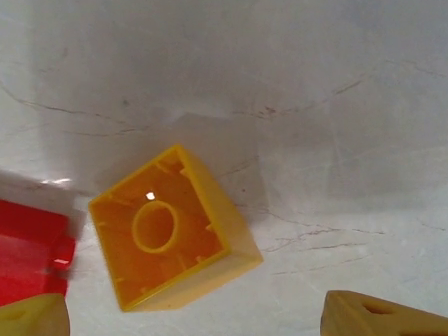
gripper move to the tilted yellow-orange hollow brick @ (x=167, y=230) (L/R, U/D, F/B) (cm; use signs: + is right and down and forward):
-0.7, -1.1, 1.8
